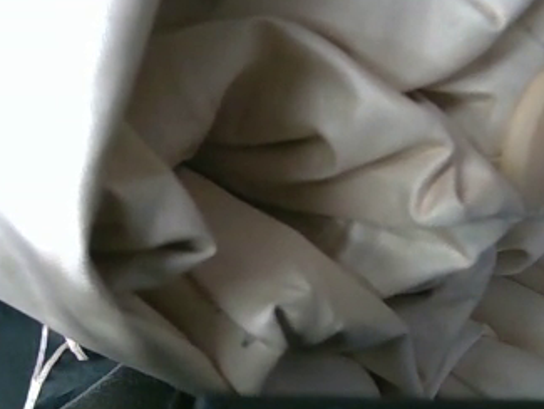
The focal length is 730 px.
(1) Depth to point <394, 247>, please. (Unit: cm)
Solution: 8.2 cm
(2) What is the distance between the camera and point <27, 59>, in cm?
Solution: 6.7 cm
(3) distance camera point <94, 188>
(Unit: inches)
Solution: 2.4 in
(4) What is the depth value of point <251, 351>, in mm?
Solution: 75 mm
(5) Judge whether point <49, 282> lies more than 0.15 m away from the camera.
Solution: nope
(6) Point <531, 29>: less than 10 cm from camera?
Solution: yep
